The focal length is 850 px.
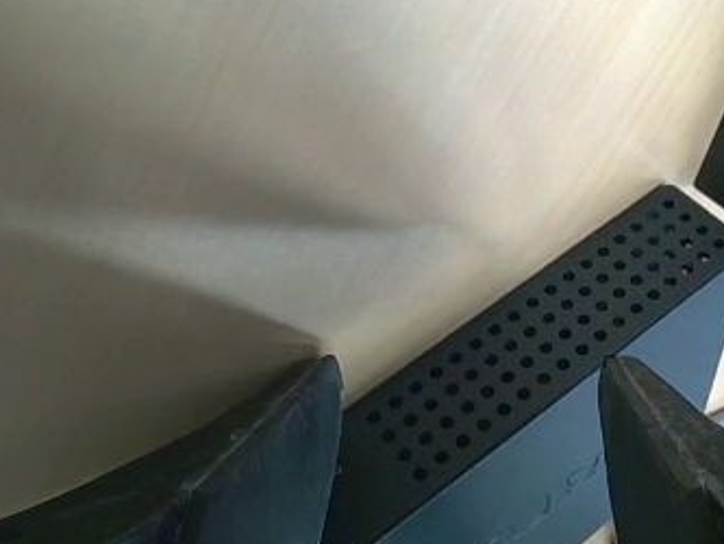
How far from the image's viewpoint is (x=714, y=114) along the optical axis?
0.178 m

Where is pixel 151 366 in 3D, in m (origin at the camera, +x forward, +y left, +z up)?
(0.127, 0.029, -0.013)

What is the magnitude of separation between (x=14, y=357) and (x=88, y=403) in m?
0.015

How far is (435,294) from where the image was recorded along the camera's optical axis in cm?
15.8

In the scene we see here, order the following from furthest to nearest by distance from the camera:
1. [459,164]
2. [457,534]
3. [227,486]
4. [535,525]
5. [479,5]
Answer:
[535,525] → [457,534] → [459,164] → [479,5] → [227,486]

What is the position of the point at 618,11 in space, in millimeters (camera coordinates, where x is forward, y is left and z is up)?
(137, -43, 43)

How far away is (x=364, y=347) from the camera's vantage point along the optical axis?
0.156 metres

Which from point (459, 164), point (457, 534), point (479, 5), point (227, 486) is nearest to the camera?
point (227, 486)

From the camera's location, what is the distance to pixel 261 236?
0.404 ft

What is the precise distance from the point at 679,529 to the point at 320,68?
0.228 ft

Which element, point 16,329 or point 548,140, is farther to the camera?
point 548,140

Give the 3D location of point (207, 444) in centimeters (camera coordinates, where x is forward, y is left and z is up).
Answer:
(10.4, 1.8, -2.0)

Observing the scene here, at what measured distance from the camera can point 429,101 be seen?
0.125 meters

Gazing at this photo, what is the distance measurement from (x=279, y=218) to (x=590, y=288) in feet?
0.246

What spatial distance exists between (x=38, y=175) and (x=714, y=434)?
3.23 inches

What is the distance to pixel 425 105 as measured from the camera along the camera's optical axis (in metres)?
0.125

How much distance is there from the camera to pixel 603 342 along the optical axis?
0.161 meters

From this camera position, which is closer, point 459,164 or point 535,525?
point 459,164

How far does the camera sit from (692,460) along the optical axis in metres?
0.088

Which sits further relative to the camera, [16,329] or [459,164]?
[459,164]

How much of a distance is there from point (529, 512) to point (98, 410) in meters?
0.100

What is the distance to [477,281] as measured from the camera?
0.164 metres

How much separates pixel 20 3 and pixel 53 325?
0.042 meters
